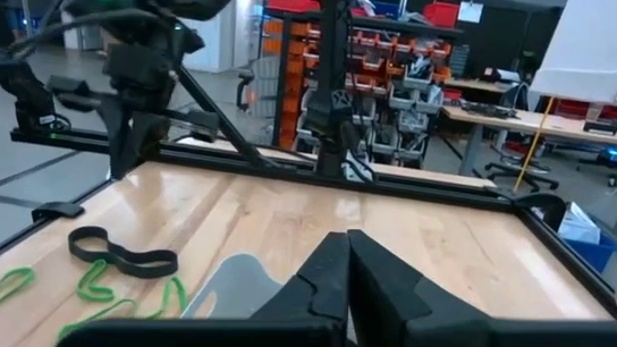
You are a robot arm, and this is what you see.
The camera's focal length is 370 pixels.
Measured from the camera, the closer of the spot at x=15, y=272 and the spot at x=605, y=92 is the spot at x=605, y=92.
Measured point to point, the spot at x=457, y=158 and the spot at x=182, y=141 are 297.2 centimeters apart.
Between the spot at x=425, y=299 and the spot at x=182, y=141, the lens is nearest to the spot at x=425, y=299.
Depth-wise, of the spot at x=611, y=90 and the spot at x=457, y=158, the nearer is the spot at x=611, y=90.
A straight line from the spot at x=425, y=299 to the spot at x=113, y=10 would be 43.2 centimeters long.
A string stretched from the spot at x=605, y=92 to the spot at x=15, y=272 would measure 51.2 centimeters.
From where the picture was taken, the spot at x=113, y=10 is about 38.0 centimeters away.
